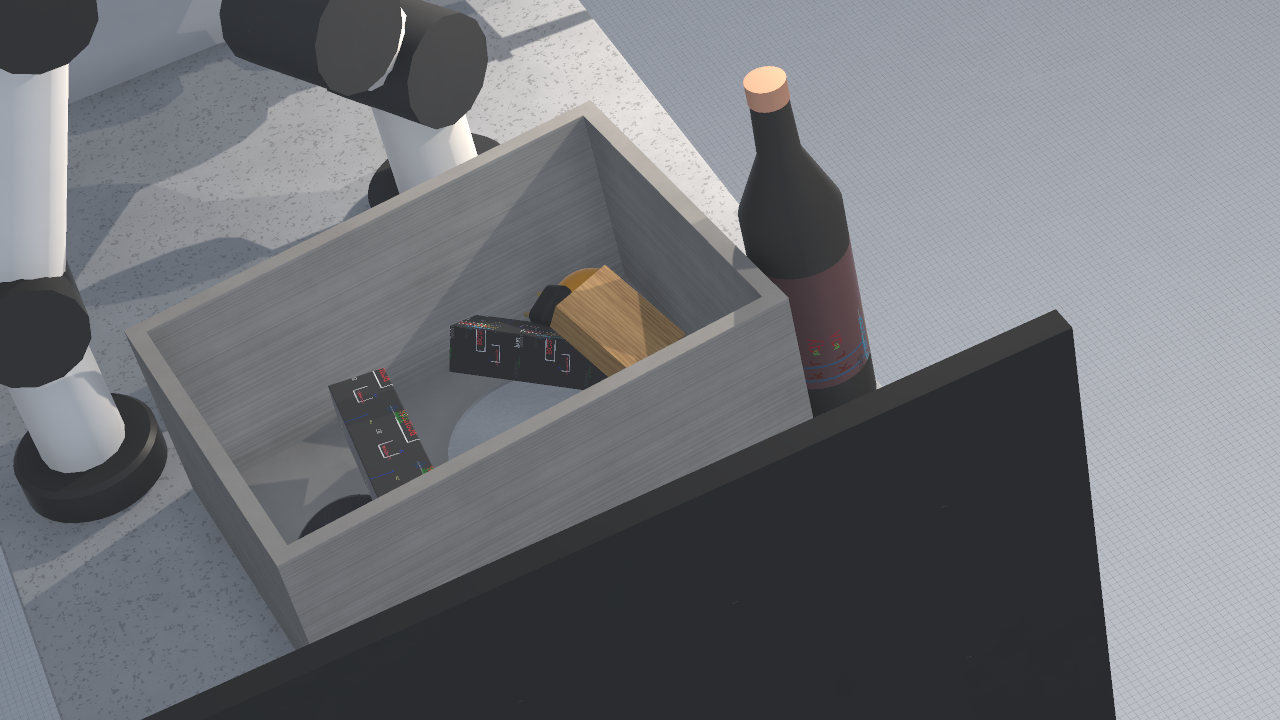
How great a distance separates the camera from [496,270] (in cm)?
210.8

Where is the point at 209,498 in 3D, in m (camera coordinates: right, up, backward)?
(-0.322, -0.104, -1.999)

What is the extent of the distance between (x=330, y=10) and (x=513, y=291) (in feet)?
0.89

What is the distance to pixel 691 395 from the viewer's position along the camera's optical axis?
187.3 centimetres

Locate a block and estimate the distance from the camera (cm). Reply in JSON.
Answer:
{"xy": [612, 323], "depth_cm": 194.5}

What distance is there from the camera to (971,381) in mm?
1596

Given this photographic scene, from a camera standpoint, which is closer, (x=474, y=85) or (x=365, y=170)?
(x=474, y=85)

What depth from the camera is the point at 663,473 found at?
6.239 feet

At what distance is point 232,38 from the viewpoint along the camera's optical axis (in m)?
2.08

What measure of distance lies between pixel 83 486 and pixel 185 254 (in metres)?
0.31

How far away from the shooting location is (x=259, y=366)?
80.49 inches

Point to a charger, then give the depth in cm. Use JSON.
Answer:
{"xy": [547, 304], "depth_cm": 203.2}

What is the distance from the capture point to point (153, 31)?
2.51m

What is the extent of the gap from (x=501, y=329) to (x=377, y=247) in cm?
11.4

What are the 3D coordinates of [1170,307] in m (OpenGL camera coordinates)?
(0.656, 0.065, -3.304)

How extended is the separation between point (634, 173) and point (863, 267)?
148.3cm

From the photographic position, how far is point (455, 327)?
2042 millimetres

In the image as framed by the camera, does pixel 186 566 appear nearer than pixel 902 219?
Yes

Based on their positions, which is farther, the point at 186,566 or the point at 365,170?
the point at 365,170
